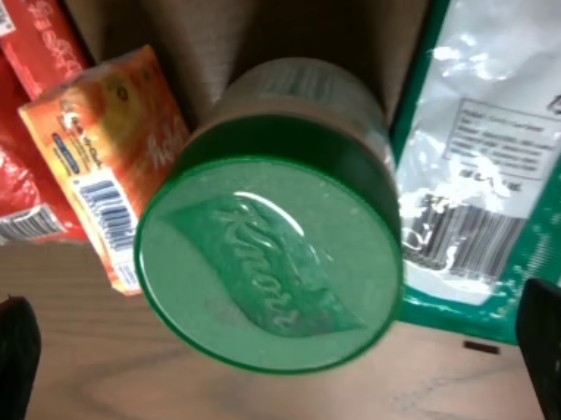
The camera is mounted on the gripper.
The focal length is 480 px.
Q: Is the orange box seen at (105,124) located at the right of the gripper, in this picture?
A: No.
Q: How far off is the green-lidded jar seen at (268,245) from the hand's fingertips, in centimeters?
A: 2.1 cm.
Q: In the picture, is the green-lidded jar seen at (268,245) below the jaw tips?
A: No.
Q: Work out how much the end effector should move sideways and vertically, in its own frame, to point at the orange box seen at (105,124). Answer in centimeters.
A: Left by 4.9 cm and up by 2.0 cm.
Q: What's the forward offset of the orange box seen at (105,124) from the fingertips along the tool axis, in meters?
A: 0.063 m.
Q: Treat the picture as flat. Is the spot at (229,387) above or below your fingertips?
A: Below.
